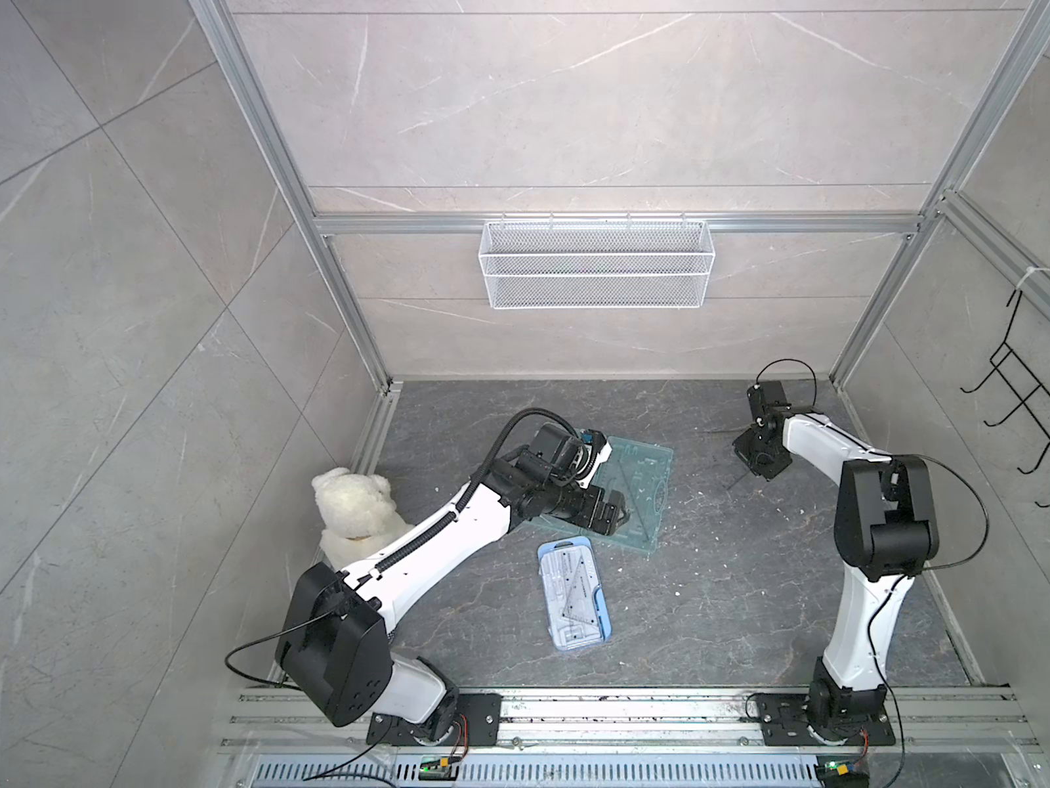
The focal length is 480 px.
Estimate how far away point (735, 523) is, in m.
0.97
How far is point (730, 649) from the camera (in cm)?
82.2
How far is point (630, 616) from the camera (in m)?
0.86
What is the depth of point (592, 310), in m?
1.12
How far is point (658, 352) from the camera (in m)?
1.21
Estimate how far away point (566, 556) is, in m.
0.91
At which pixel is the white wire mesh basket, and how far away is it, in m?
(650, 270), 0.900 m
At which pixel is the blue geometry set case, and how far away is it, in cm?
(578, 611), 84.9 cm
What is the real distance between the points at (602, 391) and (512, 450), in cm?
58.8
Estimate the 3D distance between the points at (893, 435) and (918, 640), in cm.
44.6
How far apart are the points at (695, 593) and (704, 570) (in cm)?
4.9
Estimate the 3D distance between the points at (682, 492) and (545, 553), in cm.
32.0
